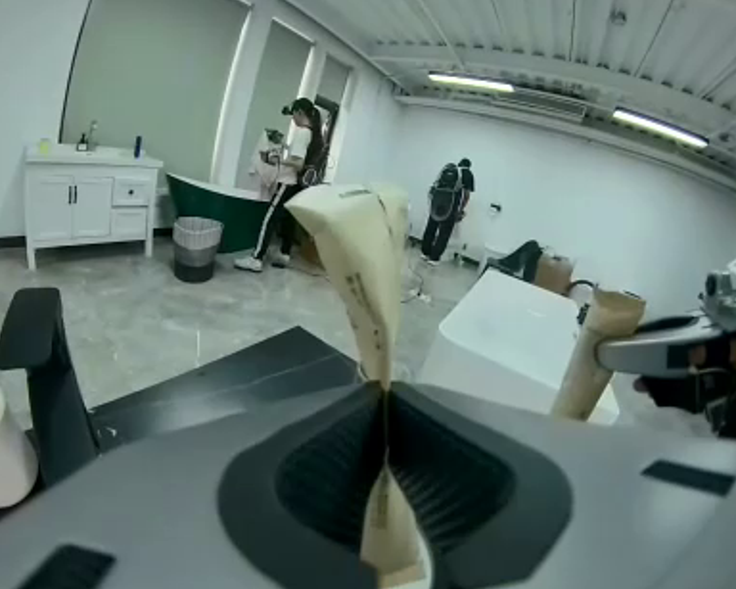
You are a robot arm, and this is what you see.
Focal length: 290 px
How much deeper does the spot at pixel (309,79) sit in the image than the spot at pixel (179,394)? No need to be exact. Write numbers in words.
Nine feet.
Tell me how far into the scene the spot at pixel (485,144) sits, measured from the camera. No need to be exact. Write numbers in words.
Thirteen feet.
What is the distance between the spot at pixel (179,394) and the spot at pixel (309,79), measured point to point? No need to be exact. Write numbers in words.
Thirteen feet.
the depth at the spot at pixel (298,281)? No need to be exact. Write numbers in words.
Eight feet.
farther from camera: the spot at pixel (514,20) or the spot at pixel (428,275)?
The spot at pixel (428,275).
How far do you reckon the spot at pixel (514,20) is from the spot at pixel (428,275)? No need to be exact. Write numbers in words.
Ten feet.
